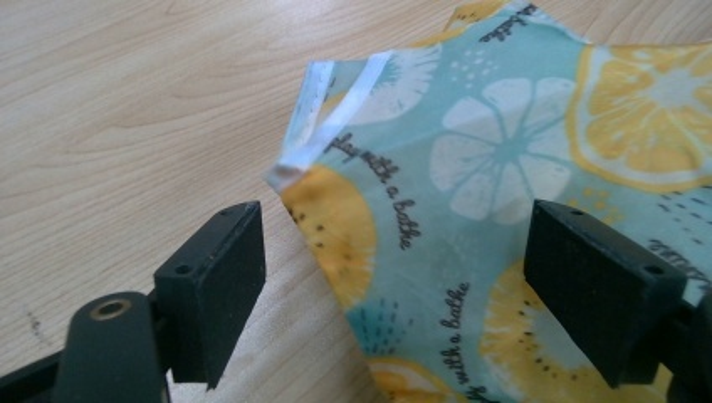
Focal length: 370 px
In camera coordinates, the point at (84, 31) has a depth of 19cm.
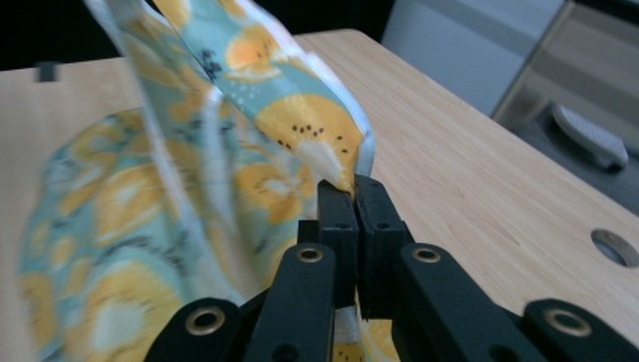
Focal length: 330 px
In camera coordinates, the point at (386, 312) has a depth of 8cm.
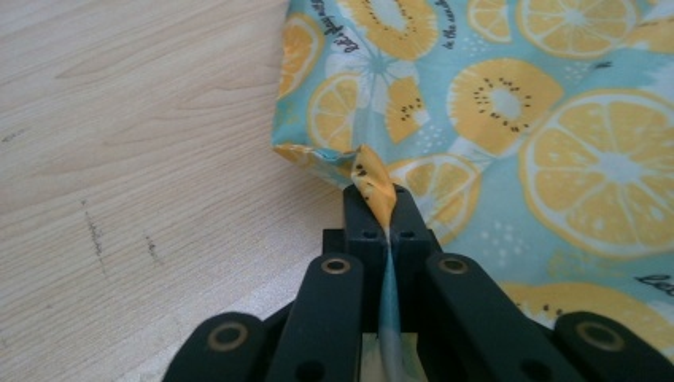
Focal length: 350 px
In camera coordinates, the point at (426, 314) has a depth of 7cm.
